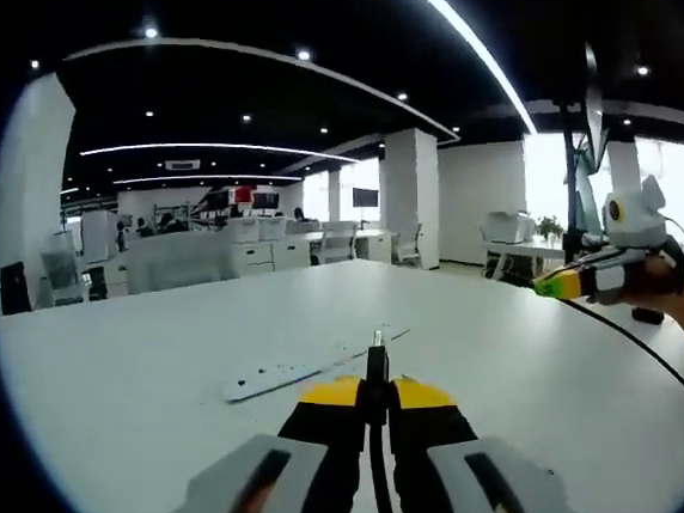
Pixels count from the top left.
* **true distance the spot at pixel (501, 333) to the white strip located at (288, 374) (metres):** 0.33
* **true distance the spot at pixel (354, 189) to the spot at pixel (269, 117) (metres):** 2.11
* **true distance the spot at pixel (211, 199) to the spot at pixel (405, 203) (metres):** 3.76
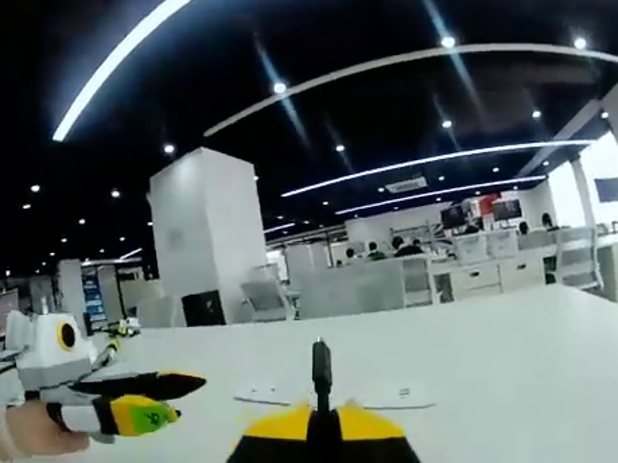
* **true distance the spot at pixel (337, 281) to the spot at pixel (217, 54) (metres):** 2.41
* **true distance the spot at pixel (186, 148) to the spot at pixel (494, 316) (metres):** 3.72
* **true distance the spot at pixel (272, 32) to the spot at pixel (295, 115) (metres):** 1.44
